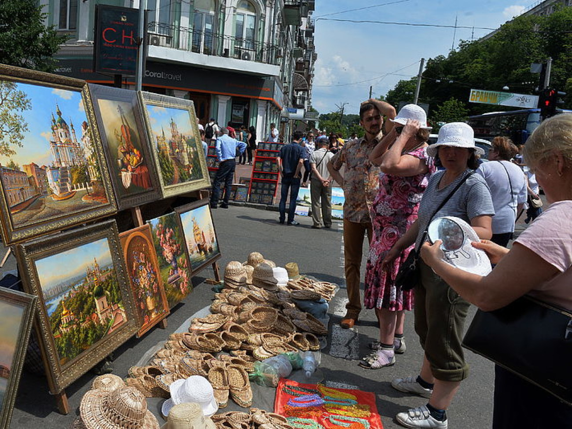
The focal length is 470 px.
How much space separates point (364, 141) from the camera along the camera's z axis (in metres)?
4.34

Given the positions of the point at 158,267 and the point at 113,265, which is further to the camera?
the point at 158,267

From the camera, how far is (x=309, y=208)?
12.5 metres

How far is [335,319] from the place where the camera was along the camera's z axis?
16.6ft

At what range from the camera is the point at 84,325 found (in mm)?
3059

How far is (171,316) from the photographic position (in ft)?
15.3

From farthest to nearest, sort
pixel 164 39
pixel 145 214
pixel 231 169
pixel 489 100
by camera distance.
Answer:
pixel 489 100, pixel 164 39, pixel 231 169, pixel 145 214

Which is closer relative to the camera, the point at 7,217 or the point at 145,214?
the point at 7,217

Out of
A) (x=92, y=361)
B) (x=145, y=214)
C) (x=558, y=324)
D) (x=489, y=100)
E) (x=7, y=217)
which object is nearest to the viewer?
(x=558, y=324)

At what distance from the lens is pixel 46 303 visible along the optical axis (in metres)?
2.72

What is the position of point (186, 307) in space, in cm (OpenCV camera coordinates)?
(-105, 98, 494)

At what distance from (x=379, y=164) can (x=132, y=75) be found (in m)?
6.85

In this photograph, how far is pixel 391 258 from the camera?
363cm

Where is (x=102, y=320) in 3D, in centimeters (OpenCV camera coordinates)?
(-128, 74, 325)

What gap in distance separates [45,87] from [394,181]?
2601 millimetres

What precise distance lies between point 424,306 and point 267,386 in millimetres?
1283

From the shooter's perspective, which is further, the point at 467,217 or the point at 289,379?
the point at 289,379

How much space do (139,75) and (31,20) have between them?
36.4 ft

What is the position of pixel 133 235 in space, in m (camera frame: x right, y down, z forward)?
(-1.24, 0.17, 3.76)

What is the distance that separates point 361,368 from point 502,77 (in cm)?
6024

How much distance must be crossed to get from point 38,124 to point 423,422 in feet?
10.2

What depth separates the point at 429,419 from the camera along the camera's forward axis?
10.0ft

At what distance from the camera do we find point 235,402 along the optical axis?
3172mm
